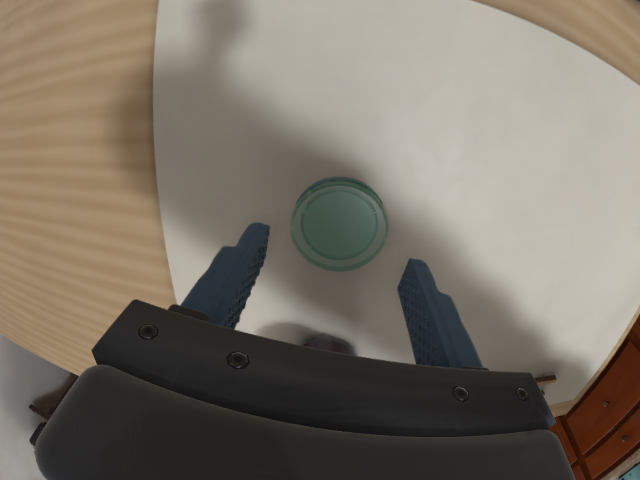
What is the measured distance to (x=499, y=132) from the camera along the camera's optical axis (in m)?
0.153

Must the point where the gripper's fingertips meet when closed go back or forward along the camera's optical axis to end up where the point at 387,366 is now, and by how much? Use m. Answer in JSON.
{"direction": "back", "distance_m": 0.089}

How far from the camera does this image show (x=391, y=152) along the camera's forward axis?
0.542 ft

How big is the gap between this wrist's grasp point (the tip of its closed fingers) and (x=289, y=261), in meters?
0.057

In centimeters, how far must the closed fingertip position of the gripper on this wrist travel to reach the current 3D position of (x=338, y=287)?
6.0

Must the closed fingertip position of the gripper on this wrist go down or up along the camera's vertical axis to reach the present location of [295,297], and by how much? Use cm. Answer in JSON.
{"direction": "down", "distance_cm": 3.2}

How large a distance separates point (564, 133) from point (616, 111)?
64mm

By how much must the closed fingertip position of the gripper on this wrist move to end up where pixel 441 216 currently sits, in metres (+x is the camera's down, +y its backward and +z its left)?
(-0.024, -0.028, -0.068)

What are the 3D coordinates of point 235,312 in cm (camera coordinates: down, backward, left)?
(2.5, -10.1, 3.0)

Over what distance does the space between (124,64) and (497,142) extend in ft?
0.825

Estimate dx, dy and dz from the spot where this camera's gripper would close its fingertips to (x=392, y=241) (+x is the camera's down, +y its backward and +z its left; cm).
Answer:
(-0.8, -3.7, -3.8)

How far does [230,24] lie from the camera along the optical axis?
0.136 meters

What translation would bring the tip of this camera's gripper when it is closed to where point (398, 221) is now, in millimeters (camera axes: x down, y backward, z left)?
(-21, -31, -40)

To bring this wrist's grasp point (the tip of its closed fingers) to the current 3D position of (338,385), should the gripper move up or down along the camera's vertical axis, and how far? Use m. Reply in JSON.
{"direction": "down", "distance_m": 0.020}

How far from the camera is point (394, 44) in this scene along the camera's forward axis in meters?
0.137

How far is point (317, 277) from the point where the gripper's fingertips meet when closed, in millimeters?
56

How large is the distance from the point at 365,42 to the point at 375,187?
0.085m

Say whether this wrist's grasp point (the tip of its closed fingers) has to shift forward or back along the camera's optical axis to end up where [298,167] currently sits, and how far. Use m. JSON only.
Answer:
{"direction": "forward", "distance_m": 0.020}

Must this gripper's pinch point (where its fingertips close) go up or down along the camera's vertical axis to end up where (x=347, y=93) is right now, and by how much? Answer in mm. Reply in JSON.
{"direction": "up", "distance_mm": 90}

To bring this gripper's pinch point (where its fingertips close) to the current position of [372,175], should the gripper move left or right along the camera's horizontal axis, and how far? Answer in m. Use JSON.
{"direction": "right", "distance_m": 0.022}
